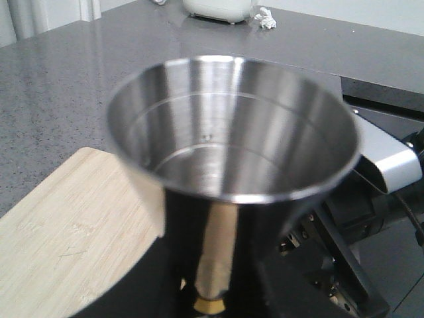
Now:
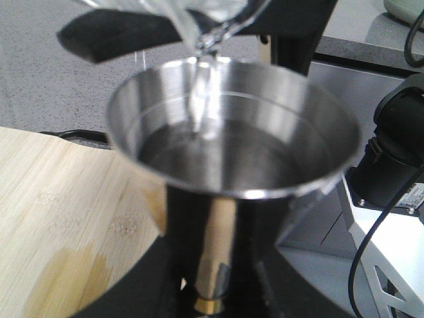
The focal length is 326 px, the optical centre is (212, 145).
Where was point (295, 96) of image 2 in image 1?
moved
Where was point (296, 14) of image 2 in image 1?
moved
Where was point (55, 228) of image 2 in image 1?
hidden
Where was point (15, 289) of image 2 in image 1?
hidden
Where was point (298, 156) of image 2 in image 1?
moved
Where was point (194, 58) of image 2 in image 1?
moved
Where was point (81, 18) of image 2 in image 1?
moved
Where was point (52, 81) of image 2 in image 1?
hidden
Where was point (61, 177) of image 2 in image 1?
hidden
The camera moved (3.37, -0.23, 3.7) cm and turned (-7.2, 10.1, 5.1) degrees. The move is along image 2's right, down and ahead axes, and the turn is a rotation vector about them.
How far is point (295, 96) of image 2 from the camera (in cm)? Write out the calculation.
Match in image 1: it moved, so can't triangulate
Estimated depth ≈ 9.8 cm
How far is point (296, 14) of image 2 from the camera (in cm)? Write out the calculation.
Match in image 1: it moved, so can't triangulate
Estimated depth ≈ 10.0 cm
